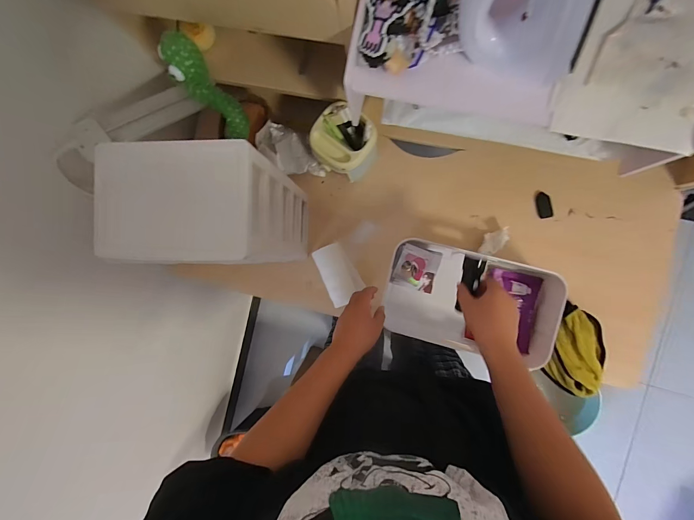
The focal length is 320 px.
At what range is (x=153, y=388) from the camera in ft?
2.758

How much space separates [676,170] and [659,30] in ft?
1.282

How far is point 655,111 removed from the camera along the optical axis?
34.0 cm

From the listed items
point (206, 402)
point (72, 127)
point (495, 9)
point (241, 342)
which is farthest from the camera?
point (241, 342)

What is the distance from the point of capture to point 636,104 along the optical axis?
0.344 meters

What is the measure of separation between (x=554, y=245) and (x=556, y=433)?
0.414m

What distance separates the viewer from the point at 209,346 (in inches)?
41.16

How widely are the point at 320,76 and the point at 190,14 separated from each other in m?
0.217

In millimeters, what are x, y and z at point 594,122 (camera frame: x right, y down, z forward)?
(276, -153, 351)

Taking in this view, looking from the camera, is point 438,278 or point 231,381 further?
point 231,381

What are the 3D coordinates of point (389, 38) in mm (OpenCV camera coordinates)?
(49, -255, 363)

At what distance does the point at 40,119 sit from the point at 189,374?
0.782 m

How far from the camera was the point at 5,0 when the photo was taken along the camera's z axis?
1.240 ft

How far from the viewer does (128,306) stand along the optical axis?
0.661 m

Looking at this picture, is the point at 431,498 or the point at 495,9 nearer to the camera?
the point at 431,498

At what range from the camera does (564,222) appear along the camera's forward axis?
63.3cm

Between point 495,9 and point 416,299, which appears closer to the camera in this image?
point 495,9

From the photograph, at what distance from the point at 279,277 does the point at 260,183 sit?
1.006m

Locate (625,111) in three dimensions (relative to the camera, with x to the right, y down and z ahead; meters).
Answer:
(0.305, -0.162, 0.344)

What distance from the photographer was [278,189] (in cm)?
49.0

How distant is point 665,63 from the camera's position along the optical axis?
341 mm

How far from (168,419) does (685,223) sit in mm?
1954

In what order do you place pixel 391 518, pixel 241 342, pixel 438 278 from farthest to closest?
pixel 241 342 → pixel 438 278 → pixel 391 518
